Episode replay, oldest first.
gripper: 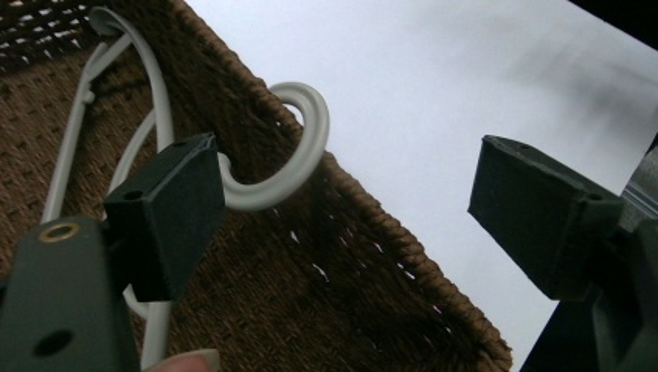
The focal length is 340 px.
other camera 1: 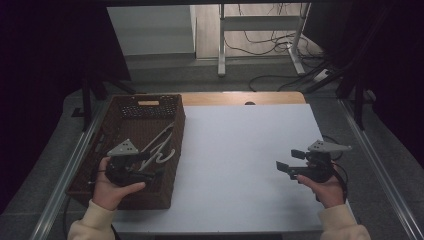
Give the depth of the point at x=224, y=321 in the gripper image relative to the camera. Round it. ~21 cm
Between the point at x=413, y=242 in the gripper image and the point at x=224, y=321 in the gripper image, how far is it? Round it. ~14 cm
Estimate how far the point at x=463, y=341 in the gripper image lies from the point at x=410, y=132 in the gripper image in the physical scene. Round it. ~22 cm
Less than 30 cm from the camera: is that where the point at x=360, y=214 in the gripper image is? yes
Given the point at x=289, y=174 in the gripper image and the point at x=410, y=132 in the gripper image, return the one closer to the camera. the point at x=289, y=174 in the gripper image
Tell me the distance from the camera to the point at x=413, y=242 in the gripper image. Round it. ~13 cm
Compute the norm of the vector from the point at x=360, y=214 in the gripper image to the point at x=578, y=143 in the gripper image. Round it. ~33 cm
